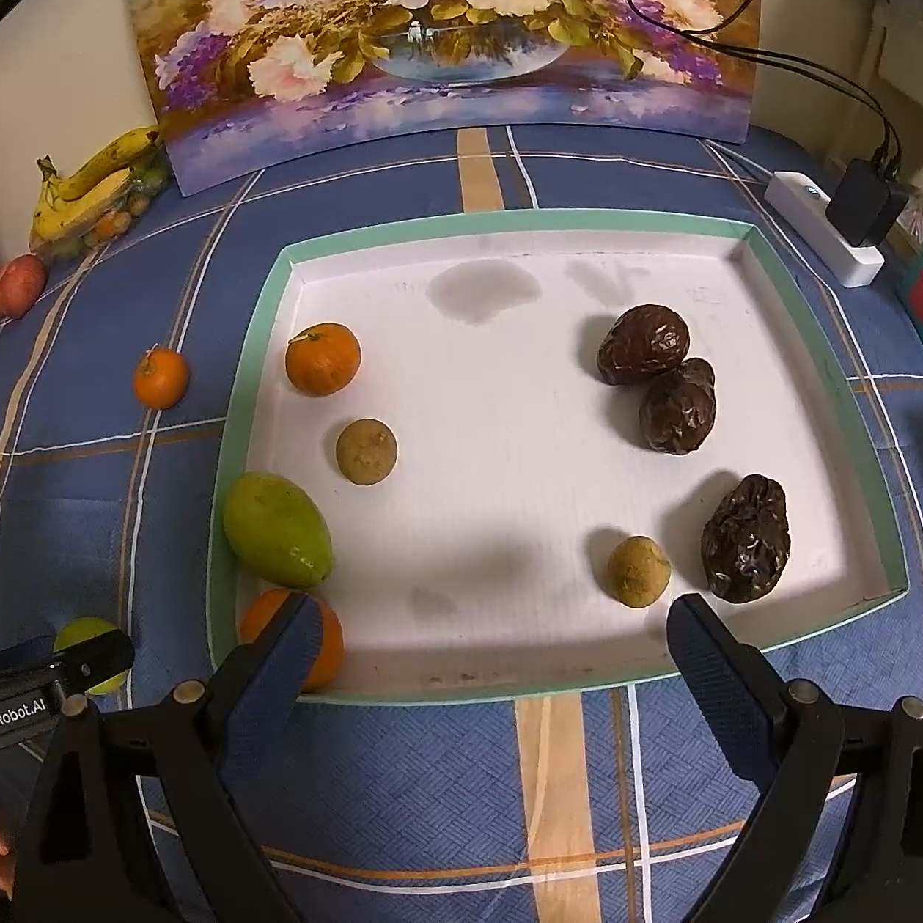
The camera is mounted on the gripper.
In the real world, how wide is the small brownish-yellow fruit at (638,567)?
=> approximately 25 millimetres
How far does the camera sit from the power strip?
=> approximately 248 millimetres
